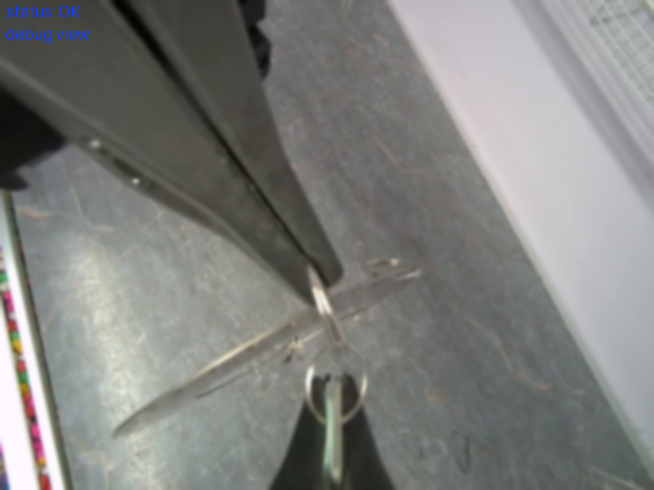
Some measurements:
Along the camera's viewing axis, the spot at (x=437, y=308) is 43.6cm out.
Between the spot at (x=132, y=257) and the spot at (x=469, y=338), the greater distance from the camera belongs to the spot at (x=469, y=338).
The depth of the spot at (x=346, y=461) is 6.2cm.
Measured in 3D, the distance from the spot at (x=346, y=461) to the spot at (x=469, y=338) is 44.6cm.
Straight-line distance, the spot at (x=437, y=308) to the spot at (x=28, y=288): 53.3cm.
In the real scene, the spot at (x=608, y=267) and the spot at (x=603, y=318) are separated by 9.1cm, point to point.
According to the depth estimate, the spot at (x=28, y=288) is 32.3cm from the camera.
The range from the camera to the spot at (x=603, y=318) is 47.4cm.
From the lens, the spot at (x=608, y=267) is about 44.5cm away.
